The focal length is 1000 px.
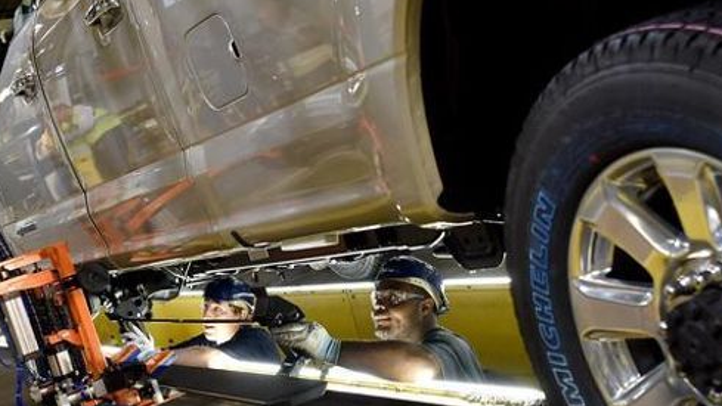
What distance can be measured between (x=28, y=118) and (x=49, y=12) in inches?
22.8

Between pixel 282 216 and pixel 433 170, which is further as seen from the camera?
pixel 282 216

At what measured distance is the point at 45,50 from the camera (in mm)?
3240

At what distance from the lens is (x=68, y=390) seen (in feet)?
11.2

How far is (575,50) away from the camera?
192 cm

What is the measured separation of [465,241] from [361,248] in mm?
246

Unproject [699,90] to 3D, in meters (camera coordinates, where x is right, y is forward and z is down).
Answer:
(0.42, 1.31, -0.14)

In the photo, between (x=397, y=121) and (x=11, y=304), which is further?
(x=11, y=304)

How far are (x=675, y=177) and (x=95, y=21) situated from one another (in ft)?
5.88

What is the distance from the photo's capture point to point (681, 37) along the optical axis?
4.41ft

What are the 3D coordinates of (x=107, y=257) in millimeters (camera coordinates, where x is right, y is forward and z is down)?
(-878, 3399, 189)

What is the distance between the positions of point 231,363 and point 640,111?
2138 millimetres

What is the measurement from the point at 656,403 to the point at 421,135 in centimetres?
58

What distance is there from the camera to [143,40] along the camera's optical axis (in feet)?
8.14

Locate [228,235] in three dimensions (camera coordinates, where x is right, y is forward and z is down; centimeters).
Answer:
(-34, 250, 8)

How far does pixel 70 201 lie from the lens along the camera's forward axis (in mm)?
3474

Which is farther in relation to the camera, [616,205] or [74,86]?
[74,86]

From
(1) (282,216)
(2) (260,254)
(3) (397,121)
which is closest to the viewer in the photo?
(3) (397,121)

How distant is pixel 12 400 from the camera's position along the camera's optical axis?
514cm

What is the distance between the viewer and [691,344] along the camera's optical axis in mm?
1453

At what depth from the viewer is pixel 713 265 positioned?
143 cm

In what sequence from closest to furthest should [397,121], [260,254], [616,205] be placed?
[616,205], [397,121], [260,254]

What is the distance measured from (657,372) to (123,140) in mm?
1760
